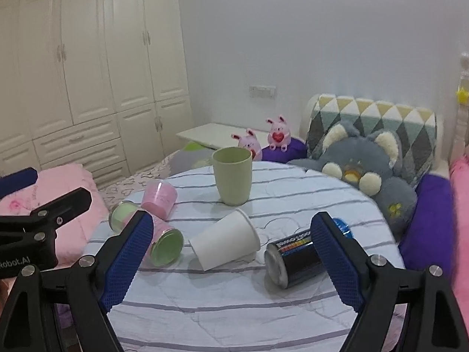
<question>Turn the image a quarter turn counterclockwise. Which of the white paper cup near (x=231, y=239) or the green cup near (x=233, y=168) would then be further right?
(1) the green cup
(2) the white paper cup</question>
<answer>2</answer>
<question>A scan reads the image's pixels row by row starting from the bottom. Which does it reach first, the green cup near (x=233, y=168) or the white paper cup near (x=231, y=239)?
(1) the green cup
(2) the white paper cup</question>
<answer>2</answer>
